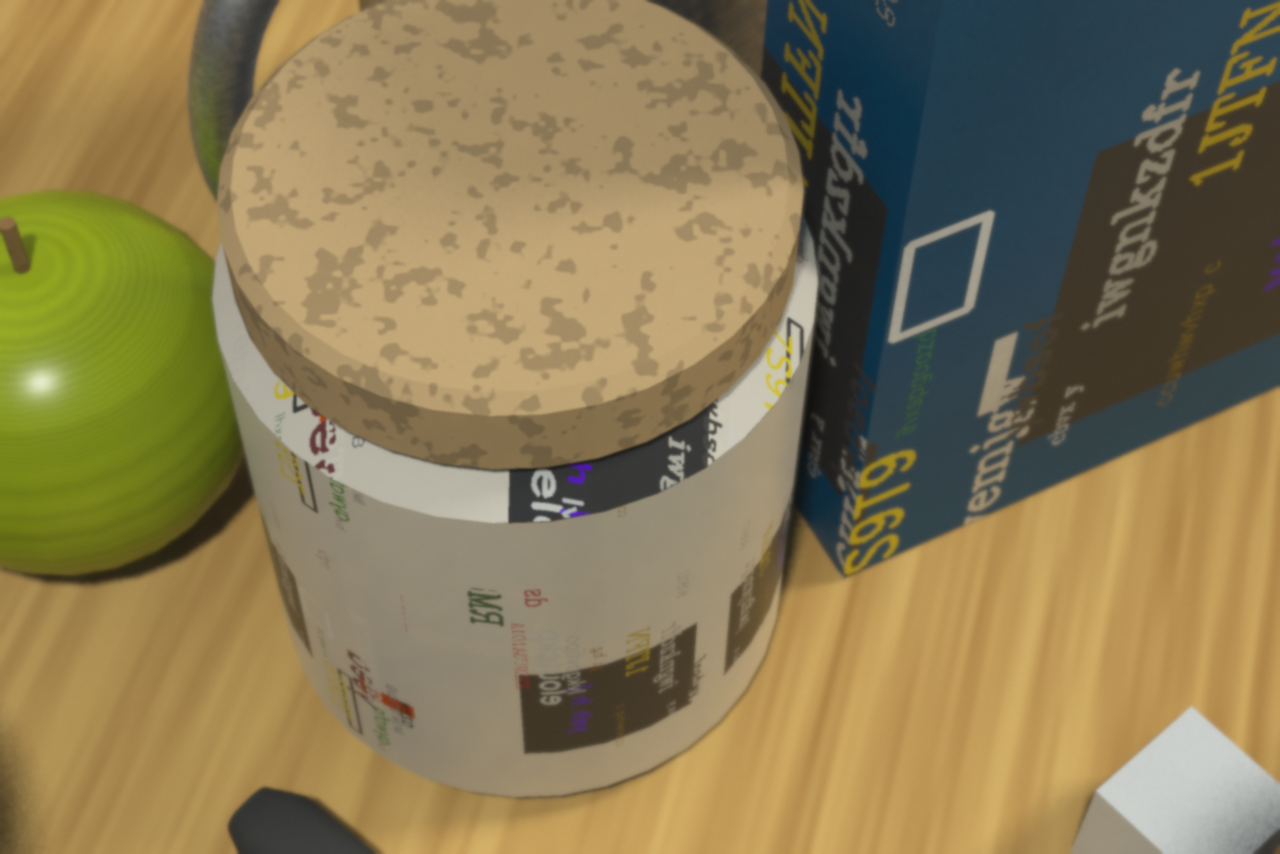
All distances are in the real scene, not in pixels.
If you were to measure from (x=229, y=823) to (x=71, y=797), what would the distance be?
0.097 ft

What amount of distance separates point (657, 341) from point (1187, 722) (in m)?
0.115

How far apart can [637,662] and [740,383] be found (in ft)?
0.162

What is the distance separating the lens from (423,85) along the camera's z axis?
10.91 inches

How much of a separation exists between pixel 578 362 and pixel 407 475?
2.8 cm

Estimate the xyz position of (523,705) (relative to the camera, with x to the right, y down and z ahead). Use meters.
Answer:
(-0.016, 0.039, 0.300)

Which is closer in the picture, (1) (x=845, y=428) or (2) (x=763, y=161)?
(2) (x=763, y=161)

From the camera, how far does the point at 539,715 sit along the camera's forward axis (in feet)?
0.994

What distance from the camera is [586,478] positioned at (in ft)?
0.859

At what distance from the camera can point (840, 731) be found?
0.338 metres

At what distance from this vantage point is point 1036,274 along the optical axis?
12.09 inches

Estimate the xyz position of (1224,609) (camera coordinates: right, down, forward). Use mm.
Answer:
(97, 30, 352)

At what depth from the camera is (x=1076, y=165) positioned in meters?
0.290

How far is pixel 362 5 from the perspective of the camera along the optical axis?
0.347 meters

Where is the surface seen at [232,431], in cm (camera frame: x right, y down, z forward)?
(-6.4, 0.1, 33.3)

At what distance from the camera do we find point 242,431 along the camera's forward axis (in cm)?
29.0

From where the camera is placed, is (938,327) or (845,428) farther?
(845,428)

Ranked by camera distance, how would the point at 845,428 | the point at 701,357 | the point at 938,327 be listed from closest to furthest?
the point at 701,357 < the point at 938,327 < the point at 845,428

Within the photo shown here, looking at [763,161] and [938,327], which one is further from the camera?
[938,327]

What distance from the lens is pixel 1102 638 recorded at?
0.348m

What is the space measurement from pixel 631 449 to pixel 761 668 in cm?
9.2

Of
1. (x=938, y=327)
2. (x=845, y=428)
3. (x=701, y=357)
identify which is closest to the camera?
(x=701, y=357)

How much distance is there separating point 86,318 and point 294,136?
61mm
